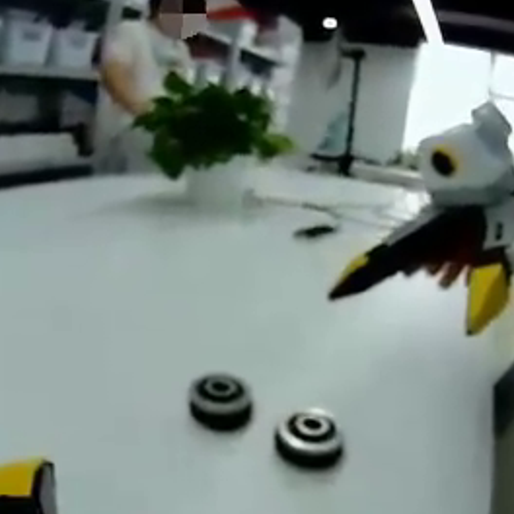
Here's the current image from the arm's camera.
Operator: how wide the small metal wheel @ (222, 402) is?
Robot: 4.1 centimetres, roughly.
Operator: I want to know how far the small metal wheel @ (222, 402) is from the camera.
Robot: Somewhere near 25.8 centimetres.
